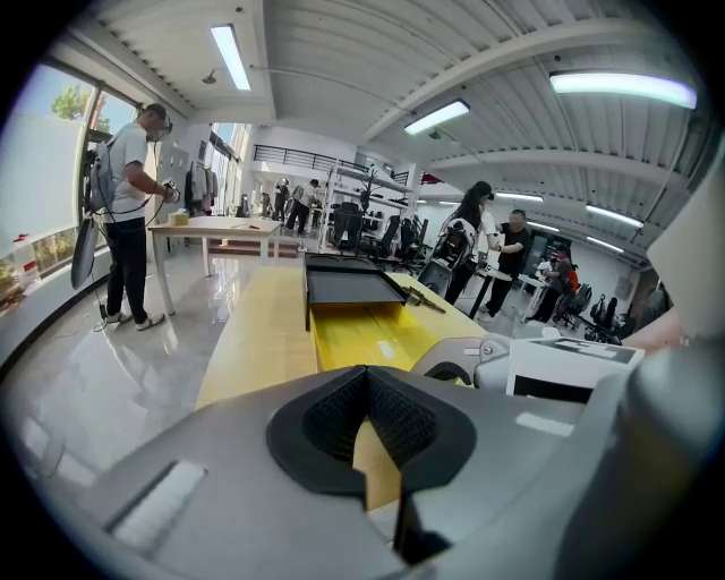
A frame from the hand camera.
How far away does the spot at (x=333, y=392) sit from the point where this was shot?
approx. 75 mm
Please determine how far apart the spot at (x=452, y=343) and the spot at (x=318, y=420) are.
approx. 140 mm
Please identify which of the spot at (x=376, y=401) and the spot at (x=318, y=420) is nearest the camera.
the spot at (x=318, y=420)
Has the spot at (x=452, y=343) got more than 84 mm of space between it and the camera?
yes
